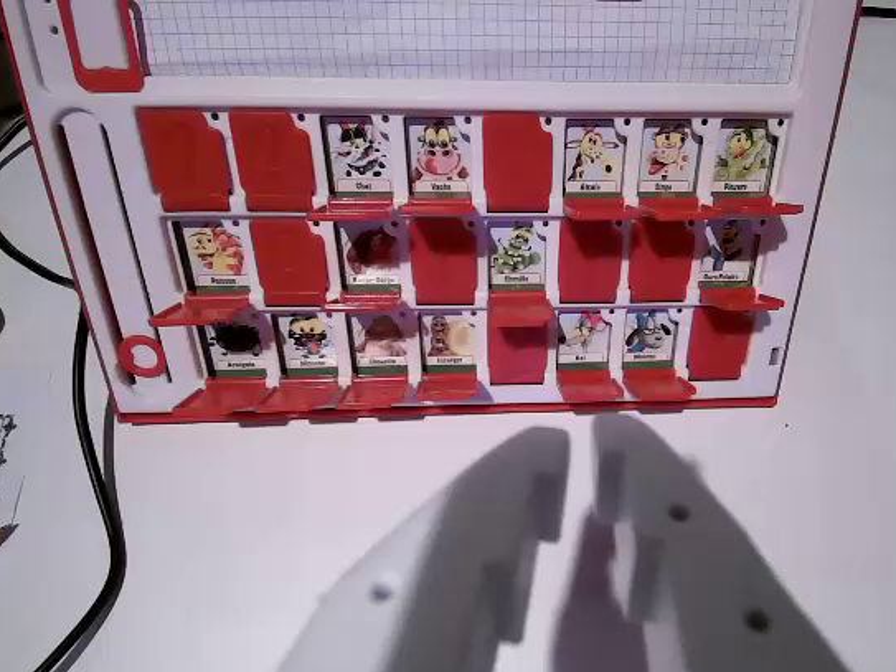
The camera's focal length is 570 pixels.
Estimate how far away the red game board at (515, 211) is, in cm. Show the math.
Actual size ~ 30.6 cm
Edges: (56, 211), (815, 211)
Size in pixels = 815 - 56 = 759 px
Distance = focal length * actual size / size in pixels = 570 * 30.6 / 759 = 23.0 cm
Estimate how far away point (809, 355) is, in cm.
30.6
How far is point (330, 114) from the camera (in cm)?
21.8
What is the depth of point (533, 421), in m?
0.28
